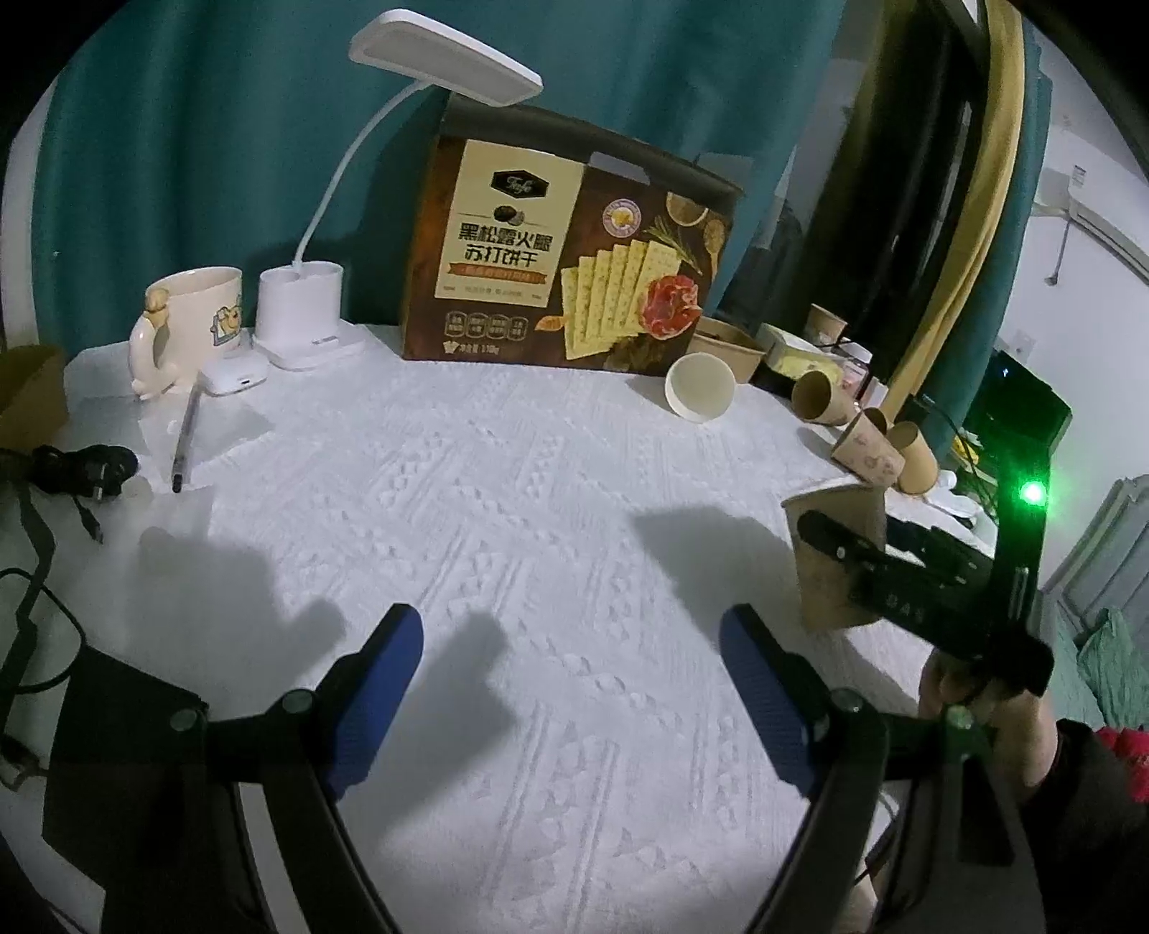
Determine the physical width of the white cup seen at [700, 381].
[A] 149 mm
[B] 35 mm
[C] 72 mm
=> [C] 72 mm
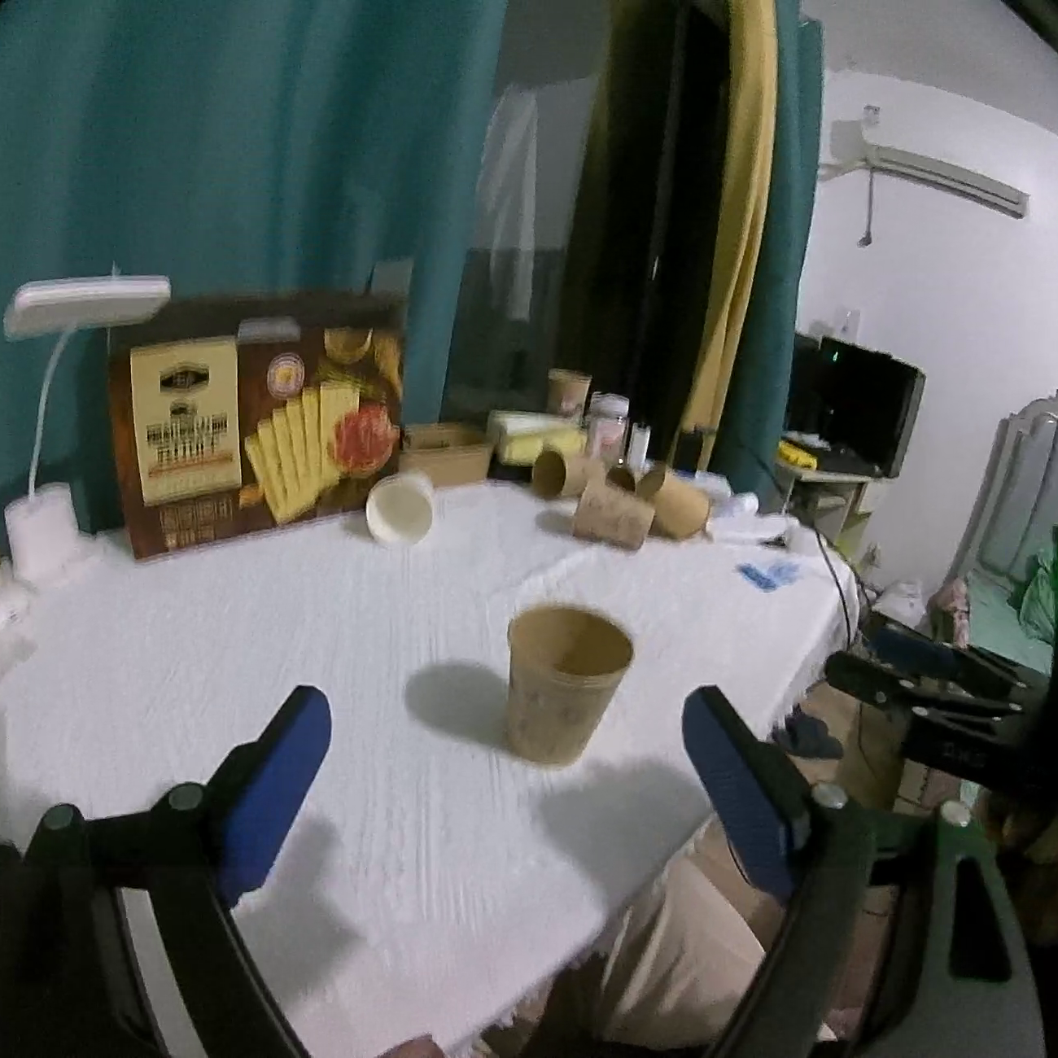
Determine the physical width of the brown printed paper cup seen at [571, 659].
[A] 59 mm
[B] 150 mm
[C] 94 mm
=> [A] 59 mm
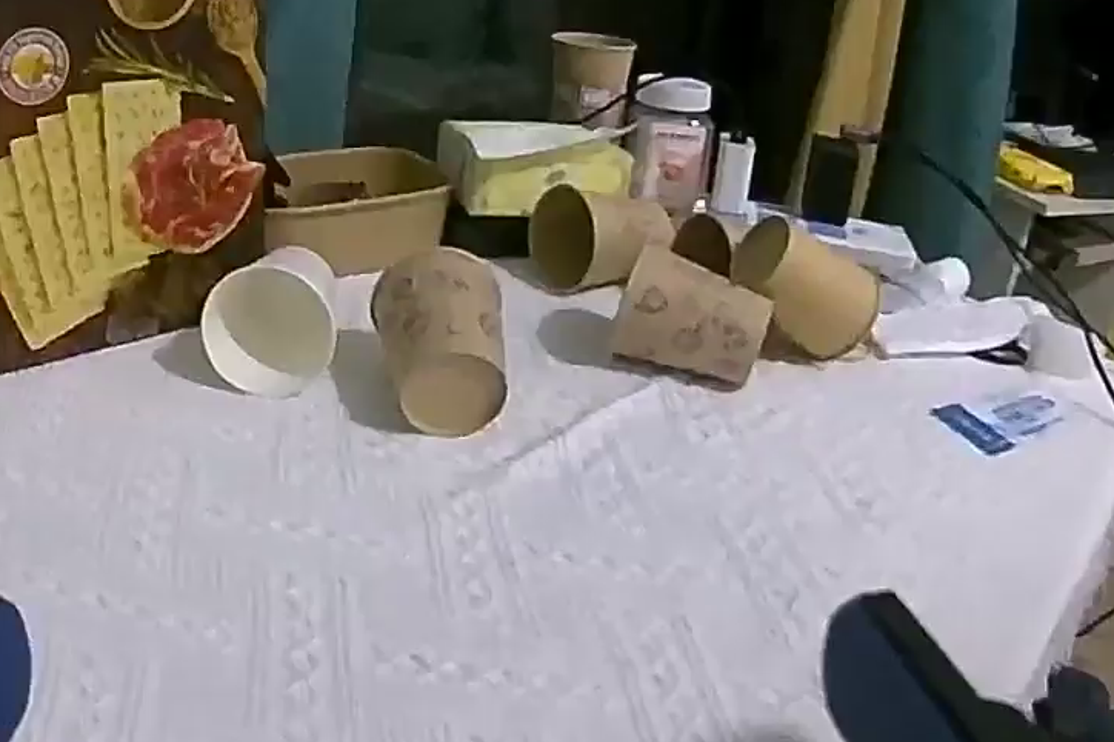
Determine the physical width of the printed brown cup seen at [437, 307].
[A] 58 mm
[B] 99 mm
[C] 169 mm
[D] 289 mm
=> [A] 58 mm
